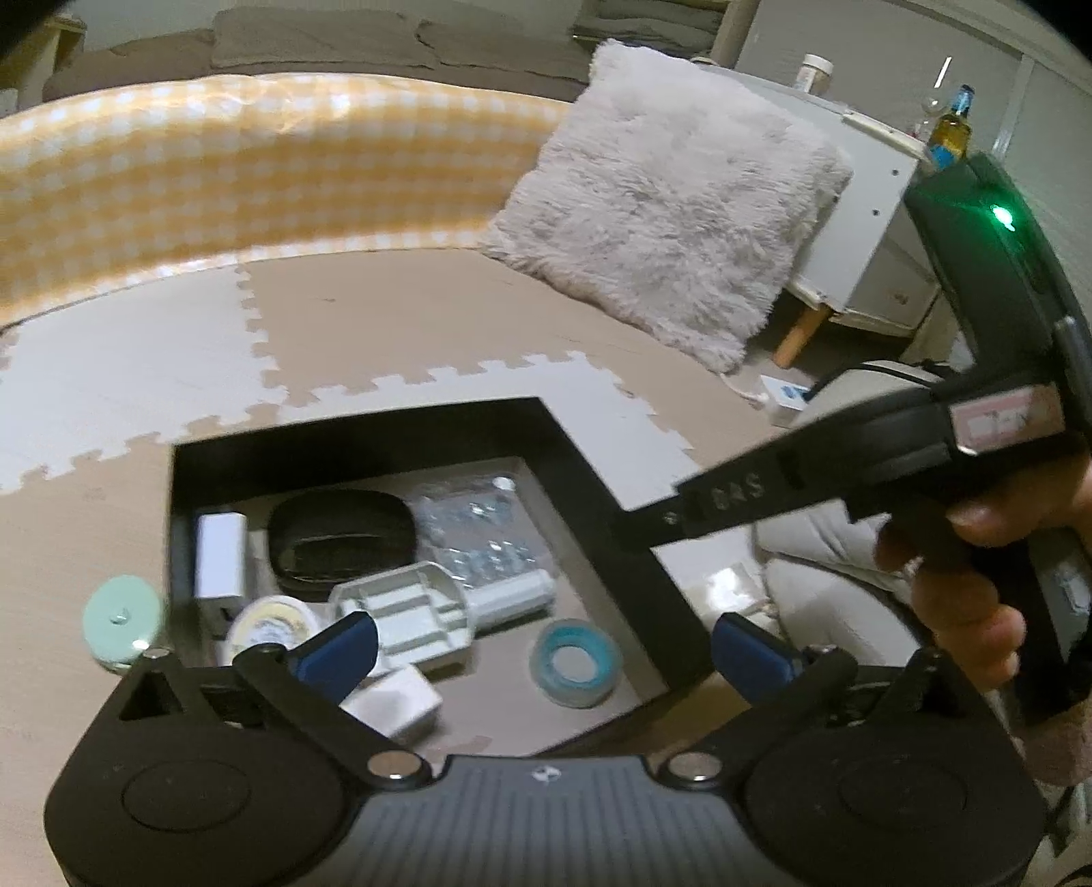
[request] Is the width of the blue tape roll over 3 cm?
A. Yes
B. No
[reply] A
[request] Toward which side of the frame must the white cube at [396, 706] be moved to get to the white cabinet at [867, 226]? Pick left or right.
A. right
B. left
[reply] A
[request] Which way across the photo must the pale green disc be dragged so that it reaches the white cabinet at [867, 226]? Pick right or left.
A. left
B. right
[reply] B
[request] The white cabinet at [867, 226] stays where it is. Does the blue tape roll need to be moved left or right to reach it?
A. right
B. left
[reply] A
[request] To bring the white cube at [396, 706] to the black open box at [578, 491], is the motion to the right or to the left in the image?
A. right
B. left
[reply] A
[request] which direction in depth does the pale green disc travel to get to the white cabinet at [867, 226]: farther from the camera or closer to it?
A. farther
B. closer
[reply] A
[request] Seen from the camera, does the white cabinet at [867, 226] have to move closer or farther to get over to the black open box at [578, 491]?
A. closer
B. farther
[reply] A
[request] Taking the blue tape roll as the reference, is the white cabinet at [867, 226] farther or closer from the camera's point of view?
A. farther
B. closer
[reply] A
